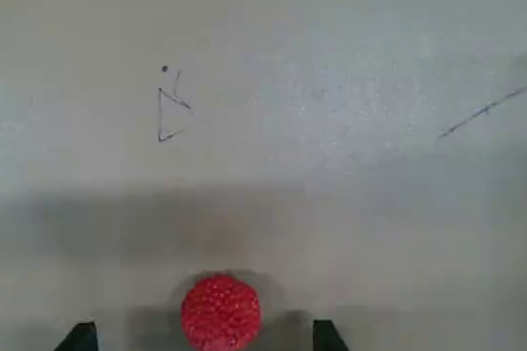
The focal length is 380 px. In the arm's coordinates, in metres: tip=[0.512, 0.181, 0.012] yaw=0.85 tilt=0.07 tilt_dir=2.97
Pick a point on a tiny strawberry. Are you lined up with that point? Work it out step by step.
Tiny strawberry: at (221, 313)
Going straight down, the gripper lands at: (208, 324)
Error right in the image: about 0.006 m
Error up in the image: about 0.010 m
Image right, in the arm's axes = (cos(yaw), sin(yaw)) = (cos(0.85), sin(0.85)) = (0.660, 0.751)
Image up, in the arm's axes = (-sin(yaw), cos(yaw)) = (-0.751, 0.660)
Move = error right * image right + error up * image up = 0.006 * (0.660, 0.751) + 0.010 * (-0.751, 0.660) = (-0.004, 0.011) m
Target = tip + move = (0.512, 0.181) + (-0.004, 0.011) = (0.508, 0.192) m
Length of the move = sqrt((-0.004)^2 + 0.011^2) = 0.012 m
Lined up (within 0.02 m)? 0.012 < 0.02, so yes
